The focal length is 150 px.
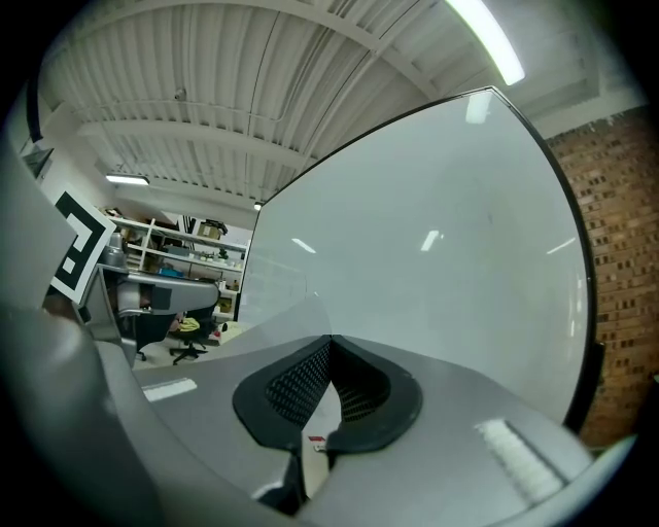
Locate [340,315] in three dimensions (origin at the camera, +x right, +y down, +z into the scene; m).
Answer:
(0.019, 0.128, 0.352)

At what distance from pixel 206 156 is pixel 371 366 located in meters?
2.975

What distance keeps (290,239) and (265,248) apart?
258 mm

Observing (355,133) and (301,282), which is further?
(355,133)

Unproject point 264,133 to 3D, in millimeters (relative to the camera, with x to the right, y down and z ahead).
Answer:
(-807, -1514, 1449)

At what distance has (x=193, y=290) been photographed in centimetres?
12.5

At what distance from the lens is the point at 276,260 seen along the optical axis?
0.649 m

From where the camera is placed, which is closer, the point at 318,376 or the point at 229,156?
the point at 318,376

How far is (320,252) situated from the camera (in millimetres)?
453

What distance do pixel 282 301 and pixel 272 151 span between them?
1.943 meters

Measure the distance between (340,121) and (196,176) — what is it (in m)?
2.664

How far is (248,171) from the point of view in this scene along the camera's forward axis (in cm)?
208.0

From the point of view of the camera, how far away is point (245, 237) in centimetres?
322.6

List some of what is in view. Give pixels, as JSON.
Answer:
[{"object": "sheet", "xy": [320, 417]}]

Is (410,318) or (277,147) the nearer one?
(410,318)

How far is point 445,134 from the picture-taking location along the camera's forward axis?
0.256m

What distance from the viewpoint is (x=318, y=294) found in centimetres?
41.8

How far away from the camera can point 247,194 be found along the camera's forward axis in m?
2.686
